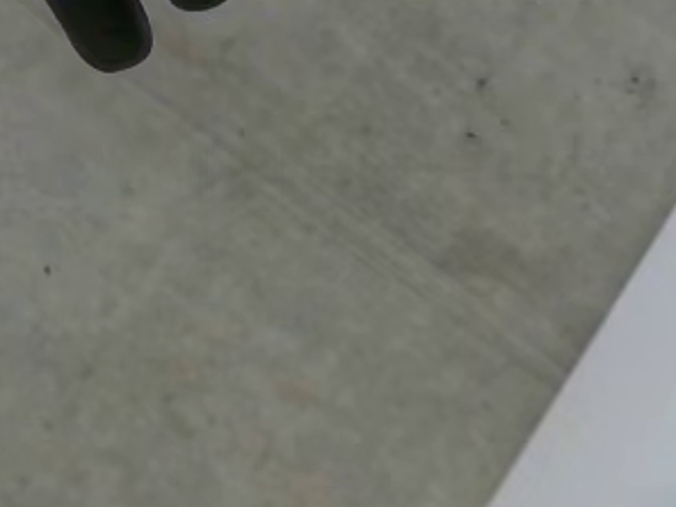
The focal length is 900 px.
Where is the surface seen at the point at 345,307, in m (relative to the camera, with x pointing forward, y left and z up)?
(0.598, -0.007, -0.036)

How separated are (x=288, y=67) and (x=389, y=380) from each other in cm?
22.0

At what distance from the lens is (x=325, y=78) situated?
615 mm

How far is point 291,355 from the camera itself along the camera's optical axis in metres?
0.59

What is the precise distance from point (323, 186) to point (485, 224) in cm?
11.4

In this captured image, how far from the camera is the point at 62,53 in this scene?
0.60 metres

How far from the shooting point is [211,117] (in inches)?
23.75

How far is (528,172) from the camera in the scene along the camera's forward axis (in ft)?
2.04

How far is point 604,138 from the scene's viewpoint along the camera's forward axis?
633 mm

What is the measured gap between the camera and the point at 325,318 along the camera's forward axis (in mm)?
596

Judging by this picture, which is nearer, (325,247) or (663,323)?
(663,323)

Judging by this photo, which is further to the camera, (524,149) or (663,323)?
(524,149)

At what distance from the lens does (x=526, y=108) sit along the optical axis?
628 millimetres

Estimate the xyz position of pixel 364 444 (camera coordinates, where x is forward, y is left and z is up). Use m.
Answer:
(0.589, -0.018, -0.125)

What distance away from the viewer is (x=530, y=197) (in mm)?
622

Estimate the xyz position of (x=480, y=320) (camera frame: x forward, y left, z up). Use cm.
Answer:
(60.7, -9.8, -4.6)

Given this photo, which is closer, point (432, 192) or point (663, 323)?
point (663, 323)

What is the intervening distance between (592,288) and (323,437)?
214 mm

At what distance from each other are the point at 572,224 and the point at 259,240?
0.22 meters

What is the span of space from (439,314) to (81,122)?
0.26 metres

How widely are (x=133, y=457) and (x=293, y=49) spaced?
283mm
